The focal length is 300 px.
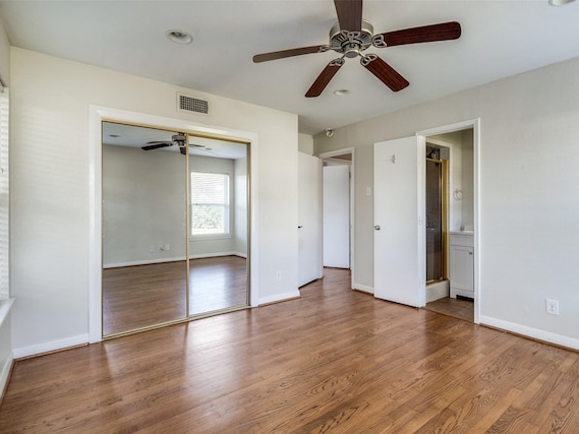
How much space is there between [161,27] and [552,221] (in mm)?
3633

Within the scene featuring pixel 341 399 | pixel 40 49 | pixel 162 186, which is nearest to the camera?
pixel 341 399

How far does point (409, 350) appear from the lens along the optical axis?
2588 millimetres

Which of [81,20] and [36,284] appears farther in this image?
[36,284]

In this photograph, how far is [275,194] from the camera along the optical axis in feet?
13.4

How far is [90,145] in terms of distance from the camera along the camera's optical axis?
2.88 meters

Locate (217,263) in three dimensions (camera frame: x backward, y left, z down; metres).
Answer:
(-3.87, 0.90, 0.59)

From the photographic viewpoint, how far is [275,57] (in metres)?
2.14

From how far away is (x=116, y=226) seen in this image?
3.25 metres

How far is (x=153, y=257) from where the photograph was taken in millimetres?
3610

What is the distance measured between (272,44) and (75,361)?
300 cm

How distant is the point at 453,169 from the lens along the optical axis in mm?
4236

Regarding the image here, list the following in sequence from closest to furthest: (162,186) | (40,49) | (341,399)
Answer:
(341,399) < (40,49) < (162,186)

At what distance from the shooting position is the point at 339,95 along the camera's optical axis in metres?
3.46

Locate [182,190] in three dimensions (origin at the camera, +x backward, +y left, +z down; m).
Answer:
(-3.53, 1.21, -0.30)

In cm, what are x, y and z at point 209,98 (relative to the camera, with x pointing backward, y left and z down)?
(-352, 91, -135)

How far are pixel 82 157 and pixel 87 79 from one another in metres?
0.70

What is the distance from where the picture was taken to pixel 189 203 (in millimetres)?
3557

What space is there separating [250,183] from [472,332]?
2947mm

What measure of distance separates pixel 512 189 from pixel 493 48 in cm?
134

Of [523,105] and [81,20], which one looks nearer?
[81,20]

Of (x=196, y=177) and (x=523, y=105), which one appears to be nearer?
(x=523, y=105)

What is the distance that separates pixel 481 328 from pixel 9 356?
164 inches
